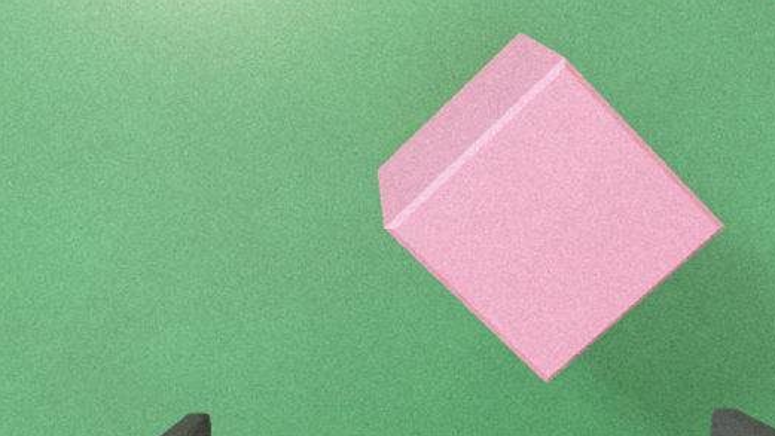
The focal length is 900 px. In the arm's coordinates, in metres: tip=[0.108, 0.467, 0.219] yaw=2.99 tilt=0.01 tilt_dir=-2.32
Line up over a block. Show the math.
Block: at (540, 206)
Where the gripper would land: (397, 149)
Offset right in the picture ≈ 0.029 m
Offset up in the picture ≈ -0.001 m
Picture right, in the arm's axes = (cos(yaw), sin(yaw)) = (cos(2.99), sin(2.99)) = (-0.989, 0.151)
Picture up, in the arm's axes = (-sin(yaw), cos(yaw)) = (-0.151, -0.989)
Move = offset right × picture right + offset up × picture up = 0.029 × (-0.989, 0.151) + (-0.001) × (-0.151, -0.989) = (-0.029, 0.005) m
Target = tip + move = (0.108, 0.467) + (-0.029, 0.005) = (0.079, 0.472) m
Length of the move = √((-0.029)² + 0.005²) = 0.029 m
Lined up to begin with (within 0.02 m)? 0.029 ≥ 0.02, so no
